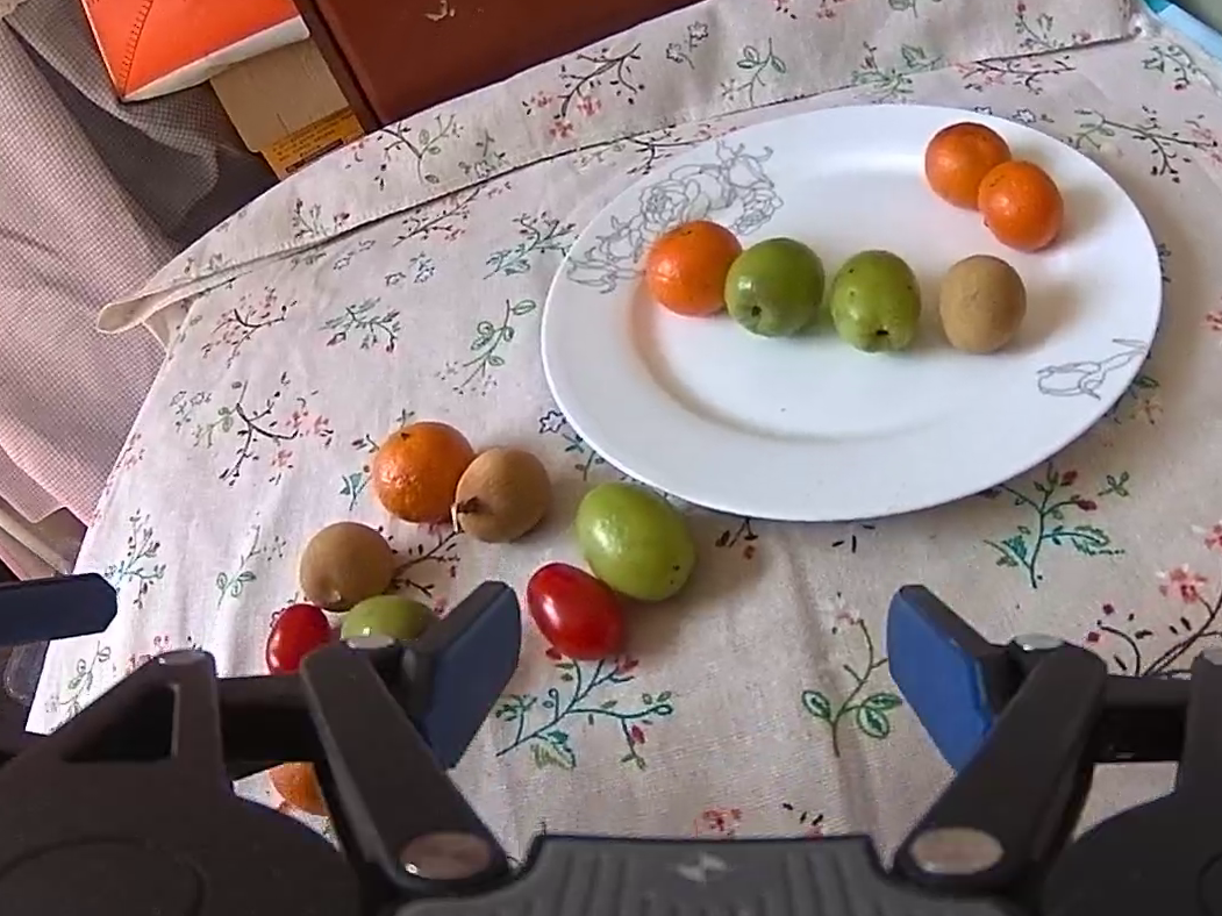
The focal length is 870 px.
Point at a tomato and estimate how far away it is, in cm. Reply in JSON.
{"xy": [576, 610], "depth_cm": 21.1}
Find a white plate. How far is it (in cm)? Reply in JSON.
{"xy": [829, 453], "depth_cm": 23.2}
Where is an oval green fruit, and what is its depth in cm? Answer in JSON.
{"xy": [634, 541], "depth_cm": 21.5}
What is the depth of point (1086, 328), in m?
0.24
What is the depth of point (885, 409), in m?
0.24
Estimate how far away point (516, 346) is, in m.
0.32
